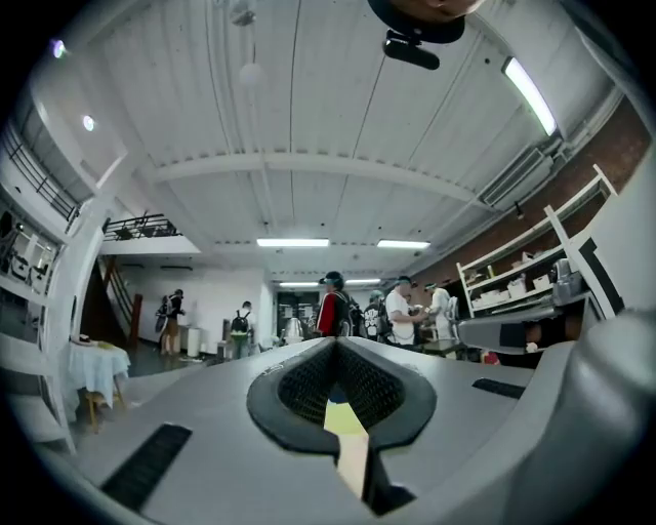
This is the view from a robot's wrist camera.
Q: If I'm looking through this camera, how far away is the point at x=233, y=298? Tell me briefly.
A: Maybe 3.74 metres.
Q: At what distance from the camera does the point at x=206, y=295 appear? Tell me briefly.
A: Around 3.55 metres.
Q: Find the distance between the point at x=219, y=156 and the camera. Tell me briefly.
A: Roughly 1.37 metres.
